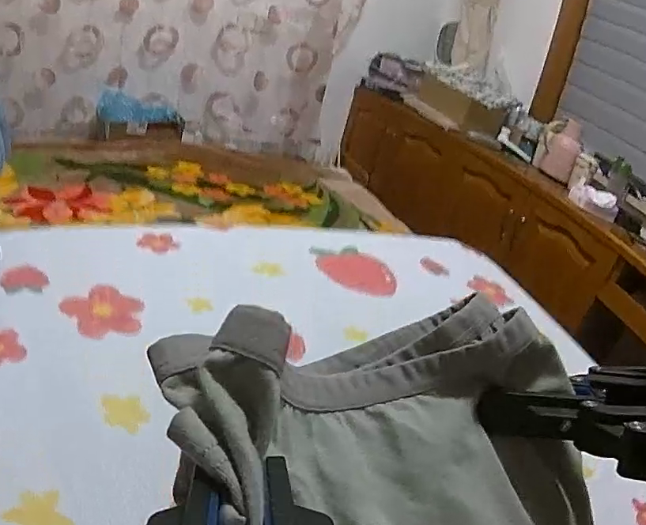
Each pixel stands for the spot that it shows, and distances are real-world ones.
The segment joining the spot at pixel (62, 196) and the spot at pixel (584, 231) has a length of 141.0 centimetres.
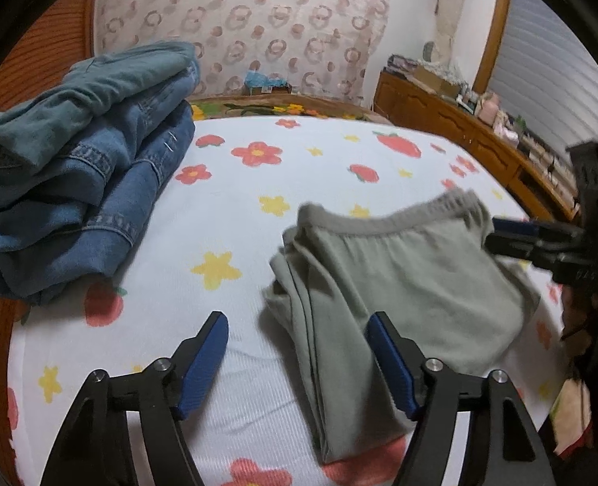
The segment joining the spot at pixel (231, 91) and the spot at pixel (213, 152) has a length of 181.1 centimetres.
